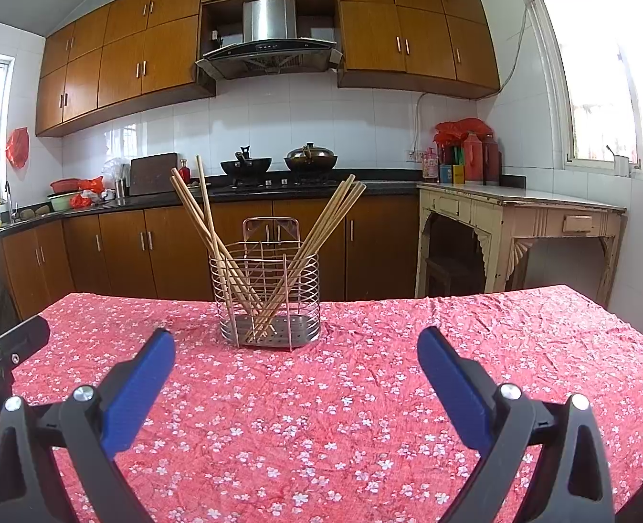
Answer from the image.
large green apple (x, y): Not in this picture
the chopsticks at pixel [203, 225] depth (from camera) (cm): 39
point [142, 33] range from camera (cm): 126
